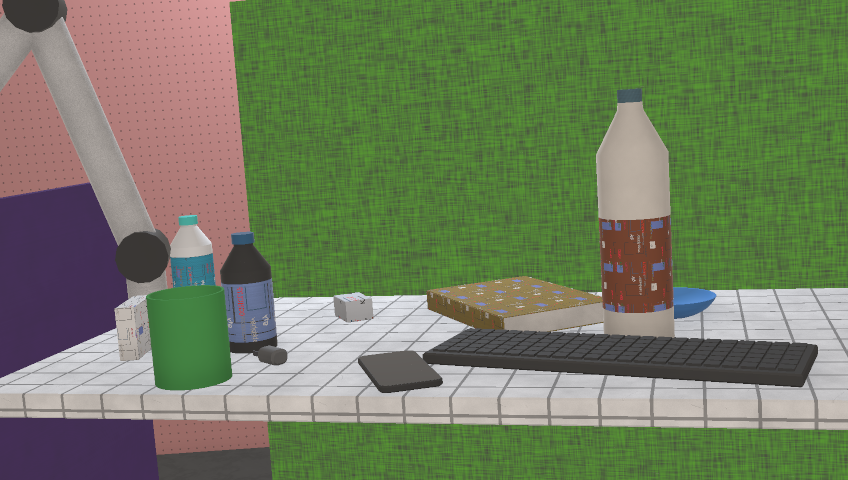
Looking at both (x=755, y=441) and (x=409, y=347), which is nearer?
(x=409, y=347)

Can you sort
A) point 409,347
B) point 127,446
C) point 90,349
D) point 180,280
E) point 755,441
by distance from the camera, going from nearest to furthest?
point 409,347 < point 90,349 < point 180,280 < point 127,446 < point 755,441

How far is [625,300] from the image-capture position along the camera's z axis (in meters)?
1.27

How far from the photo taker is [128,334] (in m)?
1.37

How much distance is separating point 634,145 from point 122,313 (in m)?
0.69

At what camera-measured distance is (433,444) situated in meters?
2.08

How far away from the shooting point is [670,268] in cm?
128.4

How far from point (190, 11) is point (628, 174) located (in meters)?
2.79

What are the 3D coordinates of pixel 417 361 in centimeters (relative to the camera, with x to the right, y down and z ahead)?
(-0.8, 14.4, 123.8)

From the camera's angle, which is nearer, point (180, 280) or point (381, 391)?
point (381, 391)

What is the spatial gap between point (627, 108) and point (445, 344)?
363mm

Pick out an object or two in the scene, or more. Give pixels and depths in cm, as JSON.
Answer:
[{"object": "mug", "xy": [189, 337], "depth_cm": 120.3}, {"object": "charger", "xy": [271, 355], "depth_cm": 128.9}]

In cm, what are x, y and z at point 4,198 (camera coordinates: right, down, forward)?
(-59.8, -5.9, 148.5)

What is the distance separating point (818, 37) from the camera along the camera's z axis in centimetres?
179.2

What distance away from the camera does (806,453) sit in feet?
6.24

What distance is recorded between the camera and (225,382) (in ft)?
4.05

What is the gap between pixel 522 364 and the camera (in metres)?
1.20

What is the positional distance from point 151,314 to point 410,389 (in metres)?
0.32
